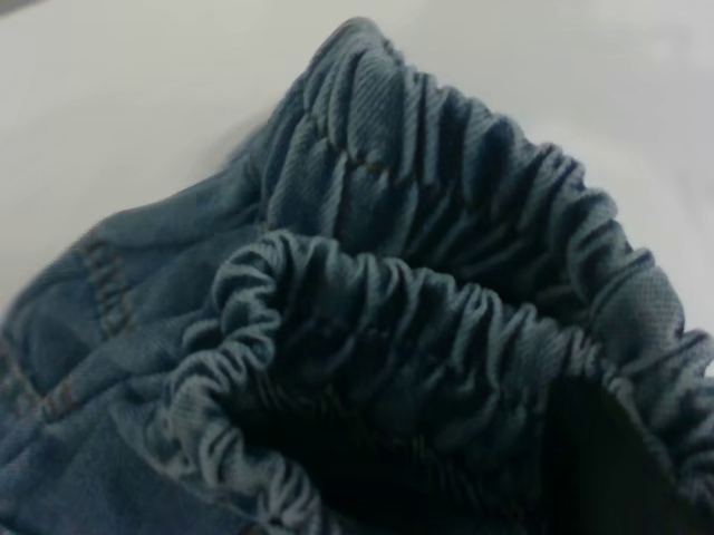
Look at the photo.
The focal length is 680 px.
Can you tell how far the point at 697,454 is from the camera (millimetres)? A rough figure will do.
The depth is 99 mm.
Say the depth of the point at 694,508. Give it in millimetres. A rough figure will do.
It's 95 mm away.
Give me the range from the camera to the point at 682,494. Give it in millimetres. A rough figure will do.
It's 98 mm away.
